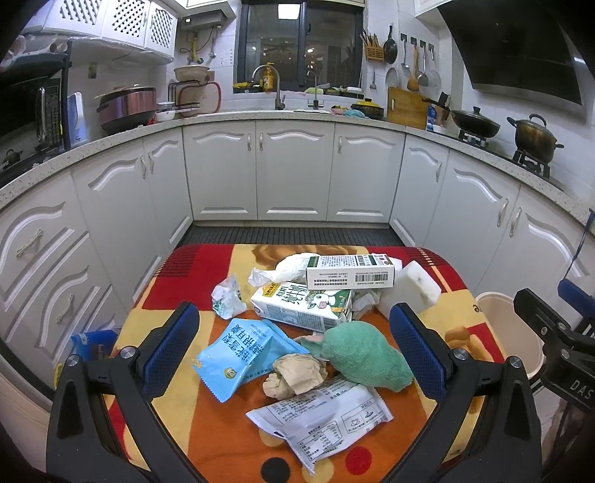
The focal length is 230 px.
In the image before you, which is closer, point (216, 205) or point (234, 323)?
point (234, 323)

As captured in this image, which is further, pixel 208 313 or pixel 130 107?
pixel 130 107

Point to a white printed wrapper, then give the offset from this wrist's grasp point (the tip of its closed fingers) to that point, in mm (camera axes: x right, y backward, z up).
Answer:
(320, 416), offset (23, -28, -118)

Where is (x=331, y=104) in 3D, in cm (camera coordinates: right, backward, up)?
(28.3, -151.3, 106.3)

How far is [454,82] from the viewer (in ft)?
3.446

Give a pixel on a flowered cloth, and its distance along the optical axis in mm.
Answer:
[186, 271], 369 mm

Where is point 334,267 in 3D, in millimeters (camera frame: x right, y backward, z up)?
(46, -259, -28)

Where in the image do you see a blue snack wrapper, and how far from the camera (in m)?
[238, 357], 0.215 m

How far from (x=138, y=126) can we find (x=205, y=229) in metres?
0.827

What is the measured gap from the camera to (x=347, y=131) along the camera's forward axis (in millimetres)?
1204

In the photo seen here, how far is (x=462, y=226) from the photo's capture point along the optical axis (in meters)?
0.787

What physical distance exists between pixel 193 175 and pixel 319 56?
4.699ft

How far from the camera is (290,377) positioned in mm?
183

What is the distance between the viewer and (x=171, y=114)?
4.035 ft

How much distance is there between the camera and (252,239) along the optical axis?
140.3 centimetres

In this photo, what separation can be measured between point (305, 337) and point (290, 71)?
199.7 centimetres

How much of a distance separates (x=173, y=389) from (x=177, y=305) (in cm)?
13.8

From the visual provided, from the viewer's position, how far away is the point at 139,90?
28.11 inches

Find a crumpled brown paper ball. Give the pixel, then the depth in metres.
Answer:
(296, 375), 0.184 metres

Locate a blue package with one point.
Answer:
(93,344)

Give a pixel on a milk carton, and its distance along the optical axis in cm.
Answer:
[303,303], 25.5 cm

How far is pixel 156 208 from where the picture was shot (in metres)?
0.961

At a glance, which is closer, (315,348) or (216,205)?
(315,348)
